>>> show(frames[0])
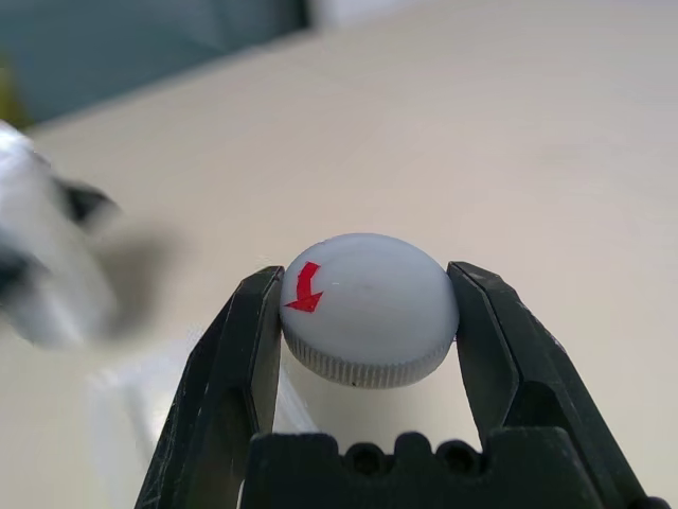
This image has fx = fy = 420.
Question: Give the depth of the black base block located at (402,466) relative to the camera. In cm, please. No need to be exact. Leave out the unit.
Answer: 6

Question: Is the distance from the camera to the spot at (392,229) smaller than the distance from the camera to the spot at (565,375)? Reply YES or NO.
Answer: NO.

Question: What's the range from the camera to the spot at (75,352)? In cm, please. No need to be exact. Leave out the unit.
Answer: 31

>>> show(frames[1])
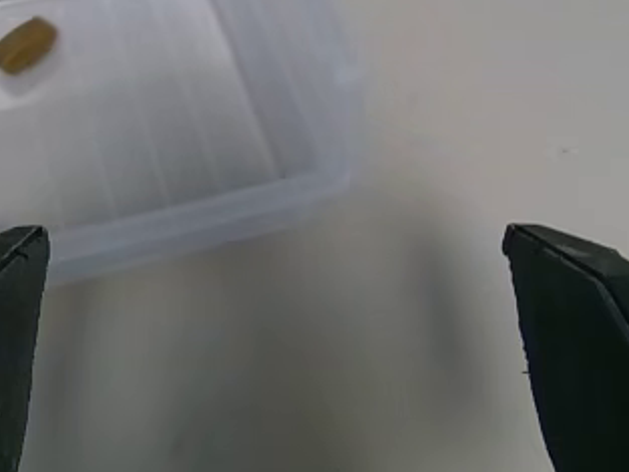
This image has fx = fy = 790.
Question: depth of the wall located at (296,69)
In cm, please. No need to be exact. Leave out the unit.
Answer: 19

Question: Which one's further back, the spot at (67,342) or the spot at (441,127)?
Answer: spot at (441,127)

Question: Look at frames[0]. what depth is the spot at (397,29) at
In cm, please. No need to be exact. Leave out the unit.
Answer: 85

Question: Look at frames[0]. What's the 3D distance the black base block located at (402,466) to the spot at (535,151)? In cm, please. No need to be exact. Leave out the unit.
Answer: 45

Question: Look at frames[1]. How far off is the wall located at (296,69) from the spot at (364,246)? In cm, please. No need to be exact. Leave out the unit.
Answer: 4

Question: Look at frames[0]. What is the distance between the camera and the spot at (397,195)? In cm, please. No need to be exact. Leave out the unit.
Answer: 41

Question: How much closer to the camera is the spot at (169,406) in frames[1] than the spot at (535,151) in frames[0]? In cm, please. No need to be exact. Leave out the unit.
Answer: 29

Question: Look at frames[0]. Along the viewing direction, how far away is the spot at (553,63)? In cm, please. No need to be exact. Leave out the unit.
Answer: 62

